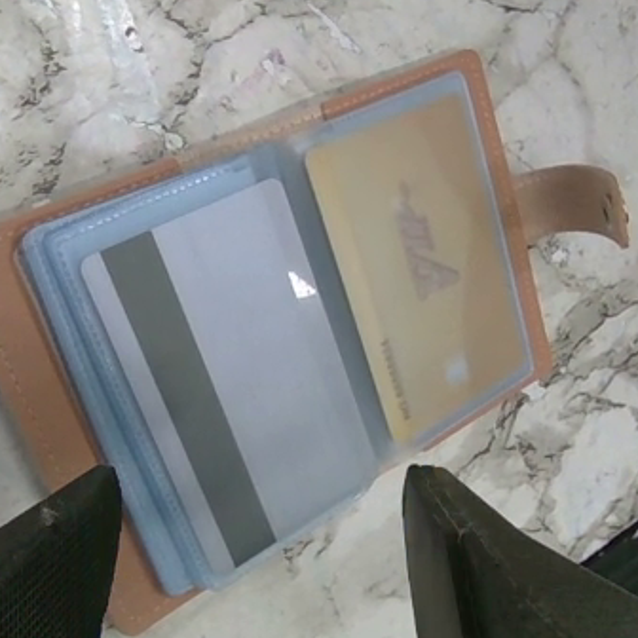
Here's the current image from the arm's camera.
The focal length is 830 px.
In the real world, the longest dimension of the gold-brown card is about 0.088m.
